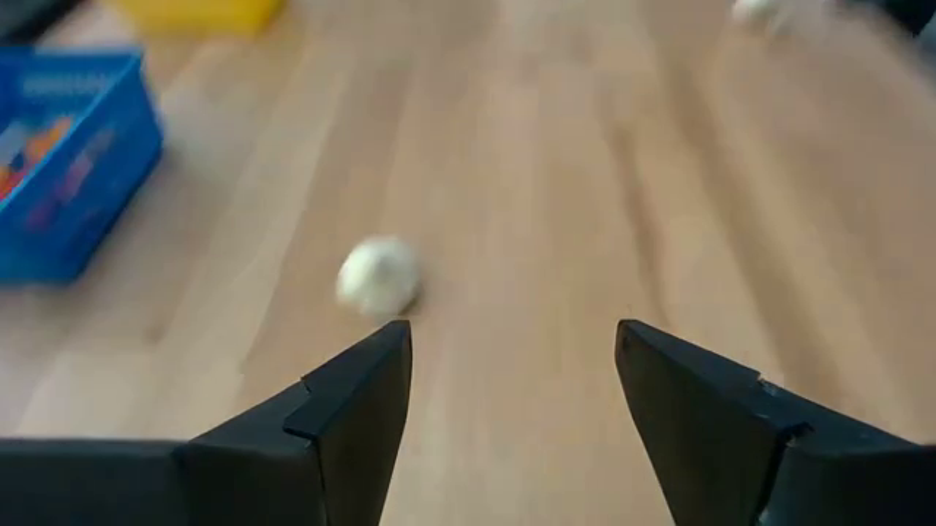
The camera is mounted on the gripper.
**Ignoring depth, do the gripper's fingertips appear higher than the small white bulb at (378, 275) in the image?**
no

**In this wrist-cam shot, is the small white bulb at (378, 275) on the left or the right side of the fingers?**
left

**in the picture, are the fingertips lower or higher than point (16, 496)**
higher

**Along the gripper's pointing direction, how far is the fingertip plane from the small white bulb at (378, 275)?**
108 mm

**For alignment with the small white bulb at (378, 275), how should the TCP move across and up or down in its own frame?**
left: 54 mm and down: 22 mm

